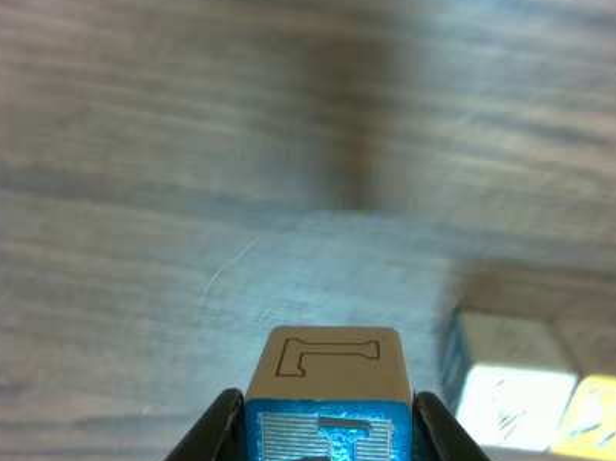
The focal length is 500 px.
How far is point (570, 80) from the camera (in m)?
0.135
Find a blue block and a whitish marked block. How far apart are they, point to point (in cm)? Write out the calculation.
Blue block: at (327, 446), depth ≈ 8.4 cm
Whitish marked block: at (507, 371), depth ≈ 14.1 cm
Difference across the image ≈ 5.1 cm
Depth difference = 14.1 - 8.4 = 5.7 cm
Distance = √(difference across the image² + depth difference²) = √(5.1² + 5.7²) = 7.6 cm
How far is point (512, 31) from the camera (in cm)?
13.1
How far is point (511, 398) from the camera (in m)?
0.144
